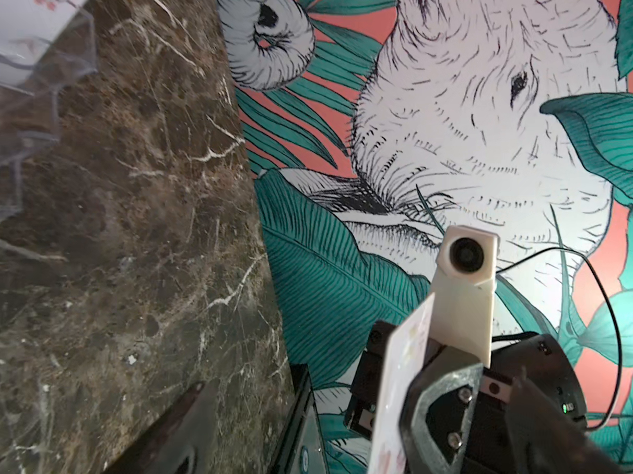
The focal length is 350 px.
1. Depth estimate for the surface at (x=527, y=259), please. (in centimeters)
60.2 centimeters
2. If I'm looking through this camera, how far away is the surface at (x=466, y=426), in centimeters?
19.0 centimeters
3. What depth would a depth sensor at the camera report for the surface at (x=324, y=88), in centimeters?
62.0 centimeters
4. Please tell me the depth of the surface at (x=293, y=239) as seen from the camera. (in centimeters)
68.1 centimeters
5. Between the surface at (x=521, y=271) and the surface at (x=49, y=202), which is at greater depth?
The surface at (x=521, y=271)
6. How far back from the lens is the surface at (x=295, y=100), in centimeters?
63.4 centimeters
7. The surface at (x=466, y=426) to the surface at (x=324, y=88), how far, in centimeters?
55.7 centimeters
